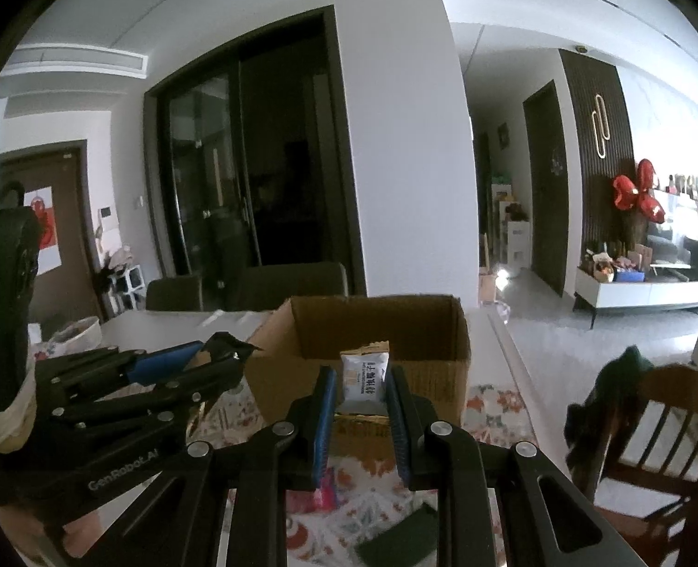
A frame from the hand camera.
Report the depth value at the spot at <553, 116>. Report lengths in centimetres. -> 182.9
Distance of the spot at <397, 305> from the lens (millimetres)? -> 361
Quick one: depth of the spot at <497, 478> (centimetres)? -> 5.8
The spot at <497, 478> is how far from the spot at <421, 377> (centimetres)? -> 16.9
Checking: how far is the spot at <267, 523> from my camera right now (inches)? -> 1.7
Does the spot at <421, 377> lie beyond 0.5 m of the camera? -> no
